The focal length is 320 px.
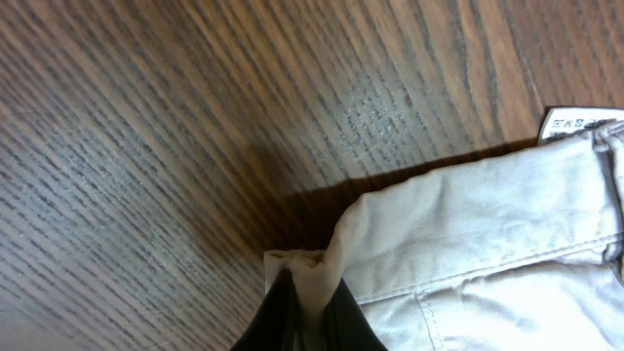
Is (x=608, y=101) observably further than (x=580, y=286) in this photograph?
No

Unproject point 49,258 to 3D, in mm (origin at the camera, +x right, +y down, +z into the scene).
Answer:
(-74, 23, 88)

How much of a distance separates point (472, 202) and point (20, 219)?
0.133m

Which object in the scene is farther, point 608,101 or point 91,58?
point 608,101

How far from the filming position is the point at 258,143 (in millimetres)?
87

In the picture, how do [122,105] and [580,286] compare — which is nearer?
[122,105]

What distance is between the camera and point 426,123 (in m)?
0.093

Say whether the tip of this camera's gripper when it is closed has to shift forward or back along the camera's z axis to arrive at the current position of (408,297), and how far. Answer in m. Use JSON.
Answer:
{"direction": "forward", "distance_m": 0.019}

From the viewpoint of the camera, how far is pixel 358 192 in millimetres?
97

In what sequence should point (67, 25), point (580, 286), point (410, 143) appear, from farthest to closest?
1. point (580, 286)
2. point (410, 143)
3. point (67, 25)

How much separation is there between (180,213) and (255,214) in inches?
0.83

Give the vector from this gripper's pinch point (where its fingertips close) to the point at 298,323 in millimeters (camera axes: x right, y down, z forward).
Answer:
(-2, 1, -20)

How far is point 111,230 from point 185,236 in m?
0.020

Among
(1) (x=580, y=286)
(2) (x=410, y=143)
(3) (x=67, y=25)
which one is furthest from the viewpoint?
(1) (x=580, y=286)

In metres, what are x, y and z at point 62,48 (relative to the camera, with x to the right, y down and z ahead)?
(-0.058, -0.030, 0.073)

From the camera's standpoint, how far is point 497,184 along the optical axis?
10.5 centimetres

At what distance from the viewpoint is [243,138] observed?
3.39 inches

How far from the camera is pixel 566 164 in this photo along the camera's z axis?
107 mm

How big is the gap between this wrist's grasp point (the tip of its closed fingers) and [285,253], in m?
0.013

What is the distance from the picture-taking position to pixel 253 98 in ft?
0.273

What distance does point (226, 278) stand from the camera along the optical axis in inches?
3.89

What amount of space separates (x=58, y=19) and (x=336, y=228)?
88mm

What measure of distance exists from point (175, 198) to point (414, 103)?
0.073m

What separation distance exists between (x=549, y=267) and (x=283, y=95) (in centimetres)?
12.1

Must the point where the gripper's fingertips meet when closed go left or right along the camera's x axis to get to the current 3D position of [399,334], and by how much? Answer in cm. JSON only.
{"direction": "right", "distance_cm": 3.3}

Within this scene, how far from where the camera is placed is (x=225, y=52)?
7.9 cm

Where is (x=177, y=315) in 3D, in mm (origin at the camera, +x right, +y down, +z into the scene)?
(-43, 44, 100)
